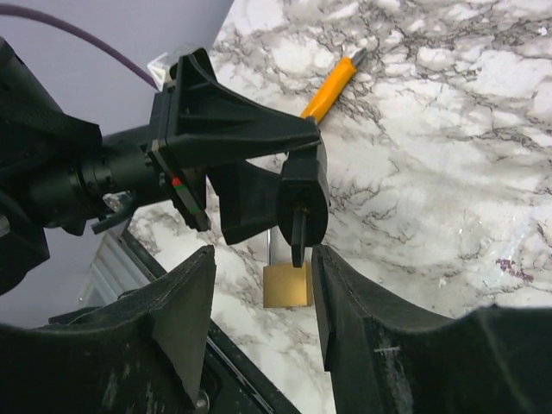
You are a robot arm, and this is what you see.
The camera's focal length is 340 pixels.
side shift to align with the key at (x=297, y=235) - right by 1.7 cm
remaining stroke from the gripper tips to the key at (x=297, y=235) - 2.8 cm
